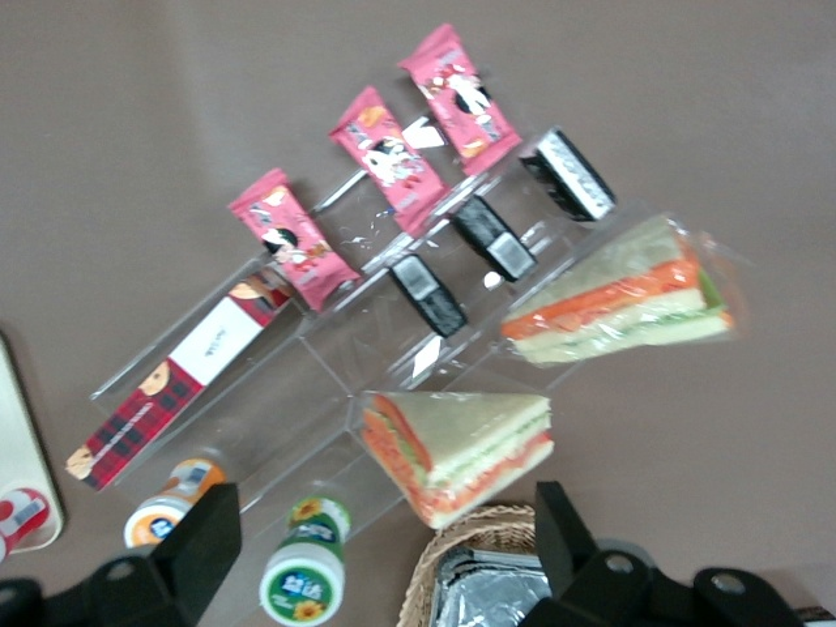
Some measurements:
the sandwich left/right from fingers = Right 0.130 m.
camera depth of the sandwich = 0.313 m.
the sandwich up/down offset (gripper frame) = Up 0.044 m.
